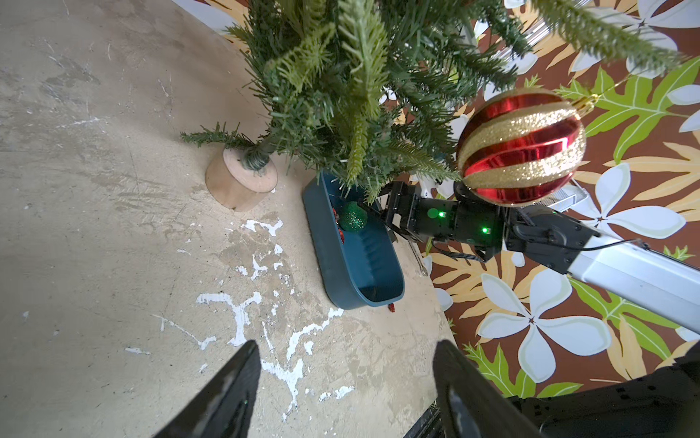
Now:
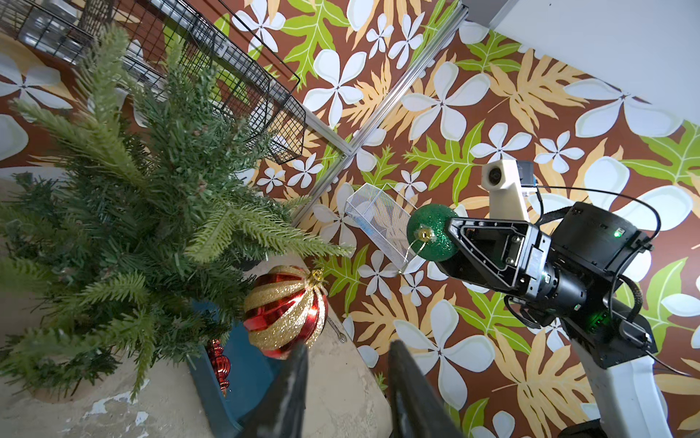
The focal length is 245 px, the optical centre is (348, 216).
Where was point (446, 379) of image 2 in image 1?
[529, 347]
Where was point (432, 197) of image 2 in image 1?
hidden
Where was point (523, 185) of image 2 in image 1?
out of view
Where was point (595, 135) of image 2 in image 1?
out of view
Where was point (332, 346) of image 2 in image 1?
[415, 274]
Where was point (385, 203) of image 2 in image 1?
hidden
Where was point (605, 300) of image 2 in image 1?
out of view
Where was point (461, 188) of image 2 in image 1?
[633, 142]
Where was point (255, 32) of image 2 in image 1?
out of view
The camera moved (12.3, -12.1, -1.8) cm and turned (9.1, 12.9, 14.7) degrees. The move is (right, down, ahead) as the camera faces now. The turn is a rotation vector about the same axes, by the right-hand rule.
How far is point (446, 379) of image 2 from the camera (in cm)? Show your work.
In image 1: (529, 347)
Lens distortion: small, but non-square pixels can throw off triangulation
Depth by eye ≈ 68.6 cm
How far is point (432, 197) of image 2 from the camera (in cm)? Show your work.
In image 1: hidden, so can't triangulate
Depth by eye ≈ 76.9 cm
